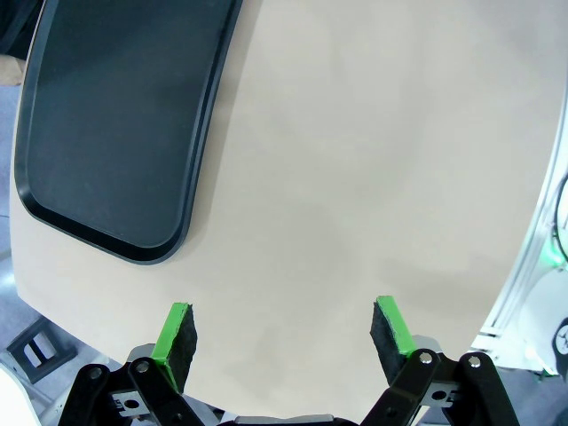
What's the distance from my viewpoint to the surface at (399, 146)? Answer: 24.7 cm or so.
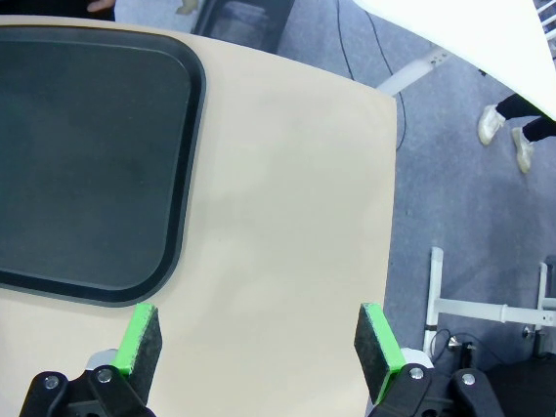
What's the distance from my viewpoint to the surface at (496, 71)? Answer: 50.5 cm or so.
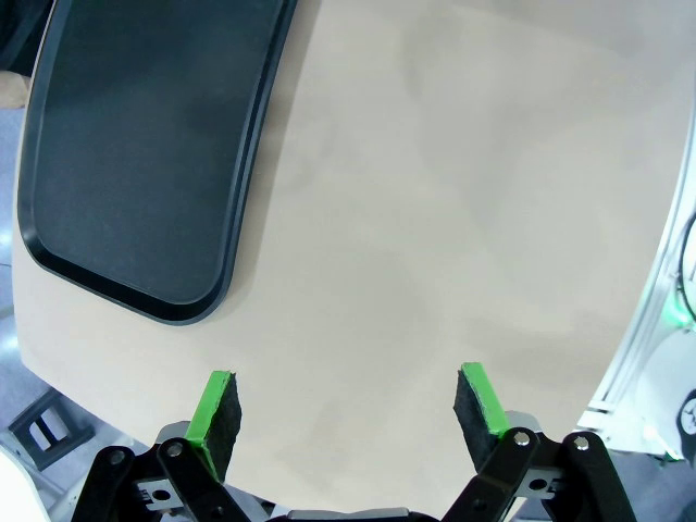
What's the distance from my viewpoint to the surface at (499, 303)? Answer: 26.5 cm or so.
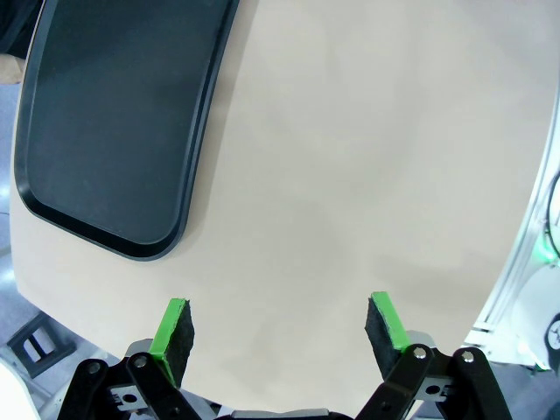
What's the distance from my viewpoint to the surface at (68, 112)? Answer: 28.3 cm or so.
